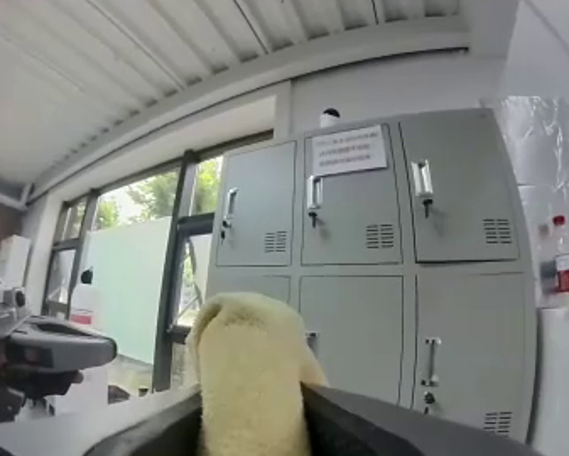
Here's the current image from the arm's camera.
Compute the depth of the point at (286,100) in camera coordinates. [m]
Approximately 1.57 m.
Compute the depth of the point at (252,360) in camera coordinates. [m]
Looks like 0.08 m.
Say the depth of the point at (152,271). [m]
That's 2.09 m.
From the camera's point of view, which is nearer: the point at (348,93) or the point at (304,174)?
Should be the point at (304,174).
